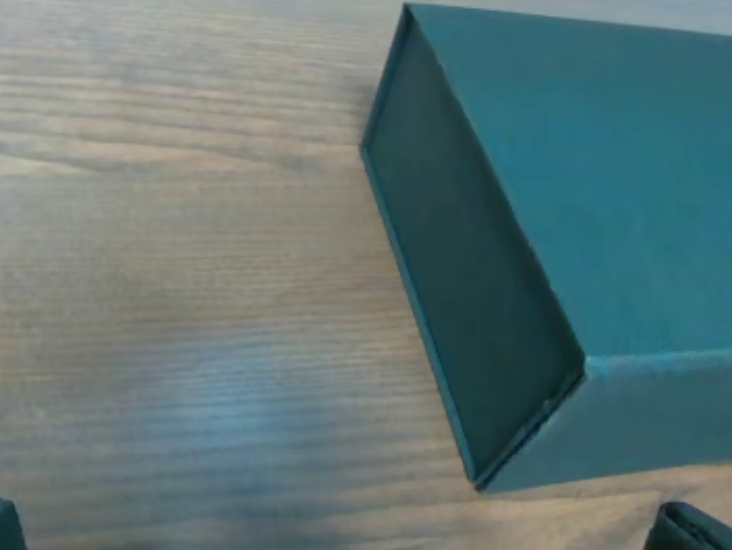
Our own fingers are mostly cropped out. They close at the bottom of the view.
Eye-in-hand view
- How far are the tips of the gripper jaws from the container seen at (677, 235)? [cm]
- Estimated at 17.7 cm.
